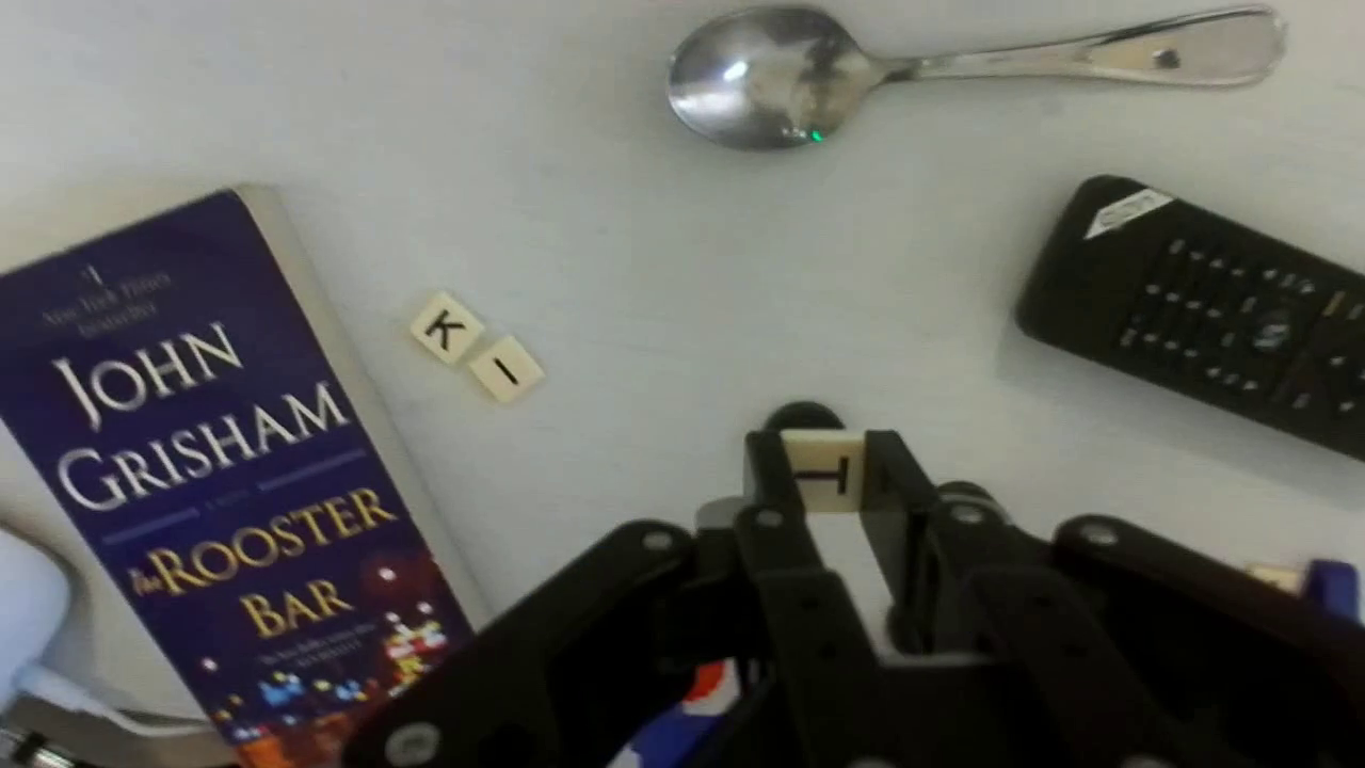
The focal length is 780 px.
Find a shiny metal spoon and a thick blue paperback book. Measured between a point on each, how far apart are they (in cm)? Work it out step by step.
Shiny metal spoon: at (842, 72), depth ≈ 23.0 cm
Thick blue paperback book: at (213, 458), depth ≈ 24.5 cm
Offset in the image plane ≈ 22.5 cm
Depth offset = 24.5 - 23.0 = 1.5 cm
Total distance = √(offset in the image plane² + depth offset²) = √(22.5² + 1.5²) = 22.5 cm
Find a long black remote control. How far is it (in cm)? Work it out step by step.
Pixel: (1205, 319)
Edge pixels: (1185, 394), (1247, 227)
Apparent span = √((1247 - 1185)² + (394 - 227)²) = 178 px
True span ≈ 5.4 cm
Depth = focal length · true span / apparent span = 780 · 5.4 / 178 = 23.7 cm
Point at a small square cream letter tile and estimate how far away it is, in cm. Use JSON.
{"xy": [823, 486], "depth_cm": 16.5}
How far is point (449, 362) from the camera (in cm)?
26.8
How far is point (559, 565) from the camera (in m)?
0.29
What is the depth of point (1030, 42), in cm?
24.1
